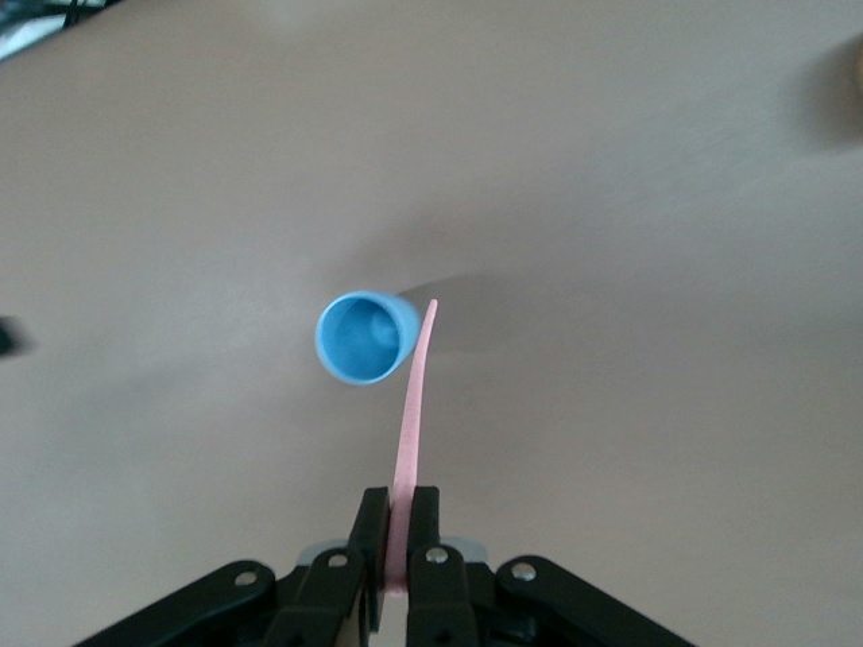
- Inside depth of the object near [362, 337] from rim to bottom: 4.0 inches
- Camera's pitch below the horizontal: 75°
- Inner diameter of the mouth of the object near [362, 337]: 2.8 inches
